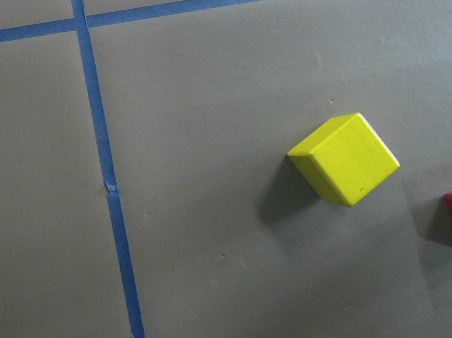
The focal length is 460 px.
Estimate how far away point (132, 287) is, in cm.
36.0
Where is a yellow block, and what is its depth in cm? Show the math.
Position in the image: (342, 160)
Edges: (311, 186), (376, 134)
Apparent size = √((376 - 311)² + (186 - 134)²) = 83 px
Physical size ≈ 6.2 cm
Depth = focal length · physical size / apparent size = 460 · 6.2 / 83 = 34.4 cm
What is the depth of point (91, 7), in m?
0.36
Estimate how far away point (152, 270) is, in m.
0.36
